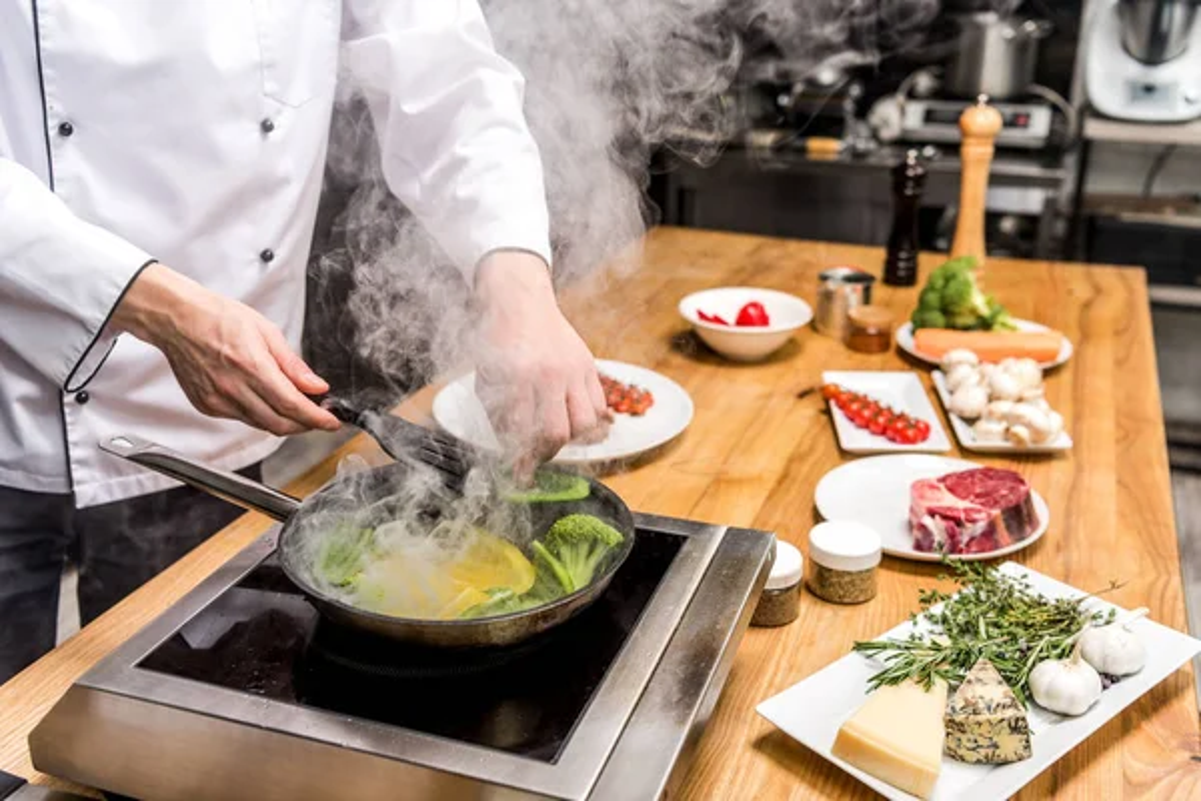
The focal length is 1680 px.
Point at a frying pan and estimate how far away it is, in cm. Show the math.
Position in the image: (381, 495)
Edge pixels: (101, 447), (597, 595)
Size in pixels = sqrt((597 - 101)^2 + (595 - 447)^2) = 518 px
True size ≈ 44.3 cm
Depth = focal length * true size / size in pixels = 1680 * 44.3 / 518 = 143.7 cm
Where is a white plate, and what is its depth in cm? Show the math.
Position in the image: (609, 449)
Edge pixels: (435, 417), (691, 417)
Size in pixels = 691 - 435 = 256 px
True size ≈ 29.9 cm
Depth = focal length * true size / size in pixels = 1680 * 29.9 / 256 = 196.2 cm
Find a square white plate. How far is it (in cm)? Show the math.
Position in the image: (989, 447)
Edge pixels: (935, 391), (1069, 449)
Size in pixels = sqrt((1069 - 935)^2 + (449 - 391)^2) = 146 px
True size ≈ 16.8 cm
Depth = focal length * true size / size in pixels = 1680 * 16.8 / 146 = 193.3 cm
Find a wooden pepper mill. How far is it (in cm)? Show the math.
Position in the image: (975, 177)
Edge pixels: (967, 255), (983, 95)
Size in pixels = sqrt((983 - 967)^2 + (255 - 95)^2) = 161 px
True size ≈ 23.3 cm
Depth = focal length * true size / size in pixels = 1680 * 23.3 / 161 = 243.1 cm
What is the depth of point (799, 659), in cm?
152.5
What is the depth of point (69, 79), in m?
1.690
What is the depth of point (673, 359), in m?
2.243
